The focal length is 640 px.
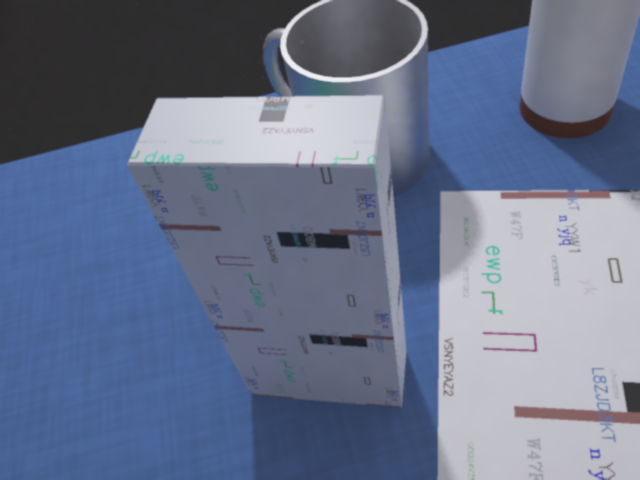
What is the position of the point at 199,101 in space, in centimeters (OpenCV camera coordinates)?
(-4.4, -5.0, 23.5)

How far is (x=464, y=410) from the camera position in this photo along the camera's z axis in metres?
0.343

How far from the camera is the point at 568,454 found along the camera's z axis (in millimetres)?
321

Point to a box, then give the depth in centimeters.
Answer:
[285, 237], 24.0 centimeters

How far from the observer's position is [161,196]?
0.231m

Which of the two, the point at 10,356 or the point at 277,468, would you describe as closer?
the point at 277,468

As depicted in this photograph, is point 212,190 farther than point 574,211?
No

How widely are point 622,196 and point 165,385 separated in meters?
0.309

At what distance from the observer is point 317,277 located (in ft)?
0.847

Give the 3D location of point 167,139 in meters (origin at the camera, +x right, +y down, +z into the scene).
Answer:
(-0.053, -0.035, 0.224)

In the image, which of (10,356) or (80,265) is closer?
(10,356)

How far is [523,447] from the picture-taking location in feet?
1.072

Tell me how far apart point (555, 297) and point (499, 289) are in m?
0.032

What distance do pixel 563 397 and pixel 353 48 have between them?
26.1cm

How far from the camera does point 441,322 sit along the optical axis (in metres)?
0.377

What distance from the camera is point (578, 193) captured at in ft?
1.379

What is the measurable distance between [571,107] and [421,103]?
0.109 m

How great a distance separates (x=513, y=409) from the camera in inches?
13.36
